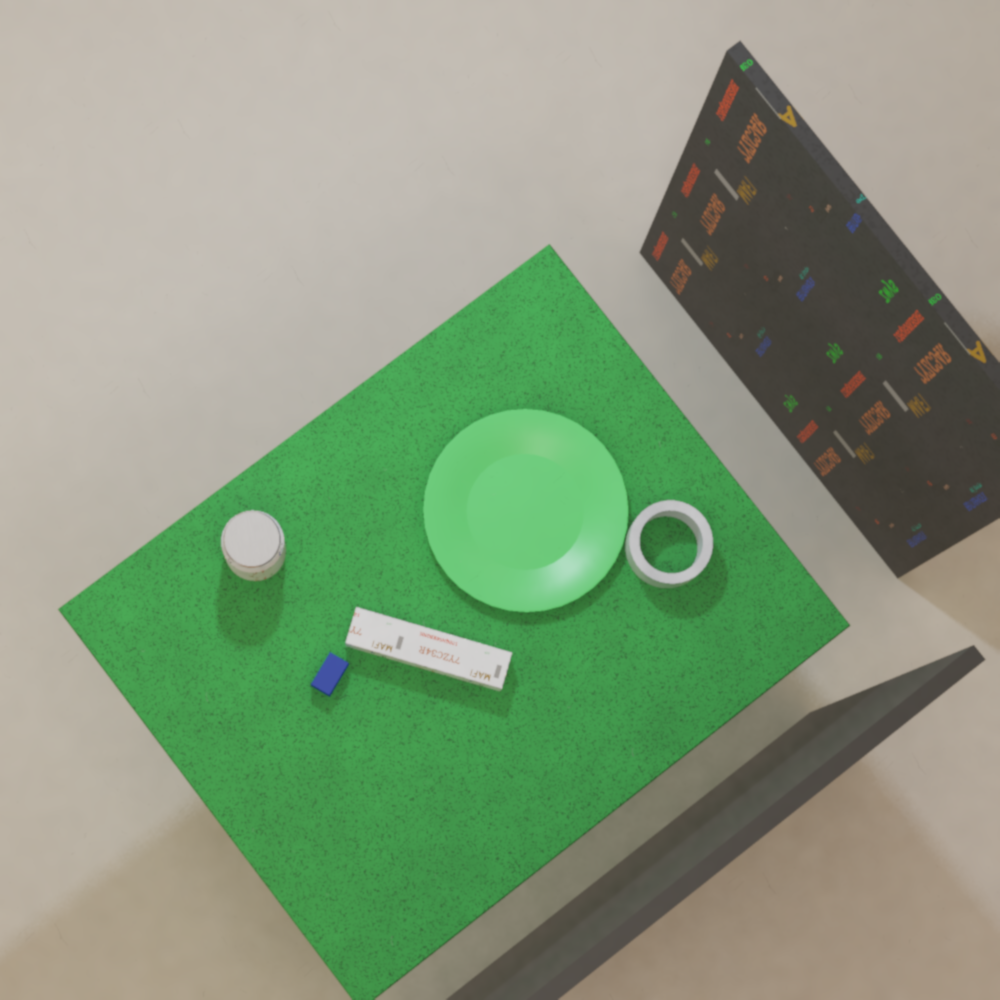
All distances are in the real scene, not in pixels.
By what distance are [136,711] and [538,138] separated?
3.979ft

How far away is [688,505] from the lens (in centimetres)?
303.2

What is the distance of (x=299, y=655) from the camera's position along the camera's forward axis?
3.028m

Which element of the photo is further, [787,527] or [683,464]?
[787,527]

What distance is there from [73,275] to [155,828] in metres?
0.811

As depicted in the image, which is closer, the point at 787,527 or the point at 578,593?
the point at 578,593

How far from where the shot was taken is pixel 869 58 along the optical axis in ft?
12.598

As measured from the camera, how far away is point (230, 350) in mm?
3719

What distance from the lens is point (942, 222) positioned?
12.489ft

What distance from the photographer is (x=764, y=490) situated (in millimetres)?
3729

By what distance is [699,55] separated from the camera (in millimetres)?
3826

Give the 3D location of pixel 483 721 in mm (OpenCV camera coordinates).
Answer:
(-20, 263, 3027)

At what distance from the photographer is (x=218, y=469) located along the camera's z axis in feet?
12.109

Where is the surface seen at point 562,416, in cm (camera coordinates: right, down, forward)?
(7.5, -10.0, 307.0)

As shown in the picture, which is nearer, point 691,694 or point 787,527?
point 691,694

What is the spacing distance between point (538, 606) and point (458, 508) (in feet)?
0.500

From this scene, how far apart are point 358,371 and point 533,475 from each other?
2.345 ft
